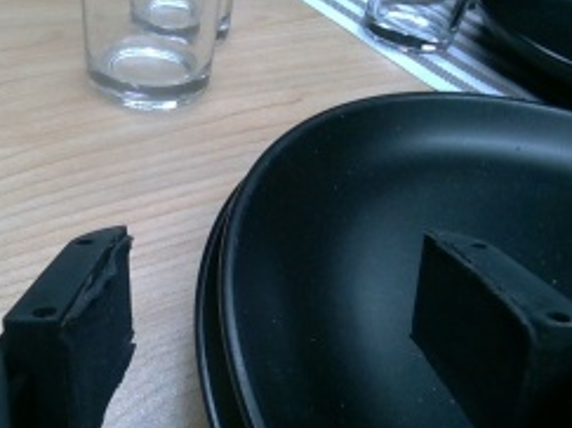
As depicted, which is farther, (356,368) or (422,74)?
(422,74)

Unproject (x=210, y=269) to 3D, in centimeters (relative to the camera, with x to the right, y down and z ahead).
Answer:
(-1.8, 1.3, 12.1)

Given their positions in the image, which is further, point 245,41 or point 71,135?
point 245,41

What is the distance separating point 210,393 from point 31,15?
0.844 feet

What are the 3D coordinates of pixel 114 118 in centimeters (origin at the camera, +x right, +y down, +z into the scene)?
(-7.4, -4.1, 21.3)

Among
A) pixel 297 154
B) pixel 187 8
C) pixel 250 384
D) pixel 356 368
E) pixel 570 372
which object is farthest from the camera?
pixel 187 8

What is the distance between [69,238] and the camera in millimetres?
159

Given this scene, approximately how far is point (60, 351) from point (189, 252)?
0.340 feet

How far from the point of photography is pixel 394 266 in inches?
6.58

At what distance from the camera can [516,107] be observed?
0.210 m

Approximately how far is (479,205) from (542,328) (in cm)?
12.8

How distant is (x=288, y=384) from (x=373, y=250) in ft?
0.229

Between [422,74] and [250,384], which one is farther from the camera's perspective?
[422,74]

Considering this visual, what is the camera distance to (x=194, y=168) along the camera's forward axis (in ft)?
0.655

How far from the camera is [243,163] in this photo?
0.208 metres

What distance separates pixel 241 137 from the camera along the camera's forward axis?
0.728 feet

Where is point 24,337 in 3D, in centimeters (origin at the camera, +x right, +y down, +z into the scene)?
(-3.4, 1.6, 6.2)

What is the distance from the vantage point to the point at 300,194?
15.5 centimetres

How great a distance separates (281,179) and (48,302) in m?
0.092

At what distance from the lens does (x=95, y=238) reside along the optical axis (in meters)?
0.087

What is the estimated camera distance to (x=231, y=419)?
0.092 m

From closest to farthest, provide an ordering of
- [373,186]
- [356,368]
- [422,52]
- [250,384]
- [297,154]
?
[250,384] → [356,368] → [297,154] → [373,186] → [422,52]

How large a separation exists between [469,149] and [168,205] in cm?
11.5
